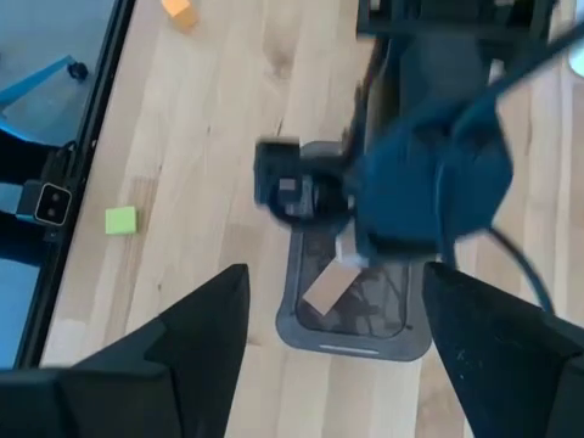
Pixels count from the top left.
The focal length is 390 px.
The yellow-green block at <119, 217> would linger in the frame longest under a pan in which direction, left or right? Left.
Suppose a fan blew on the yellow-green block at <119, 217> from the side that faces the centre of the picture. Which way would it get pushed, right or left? Left.
